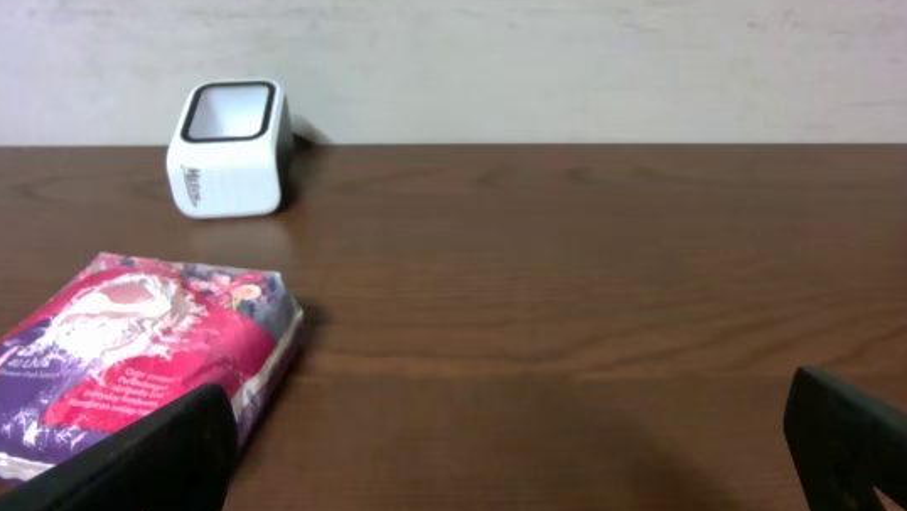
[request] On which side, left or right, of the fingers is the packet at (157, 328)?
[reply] Left
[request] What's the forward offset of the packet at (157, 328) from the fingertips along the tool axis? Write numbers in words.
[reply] One hundred forty-three millimetres
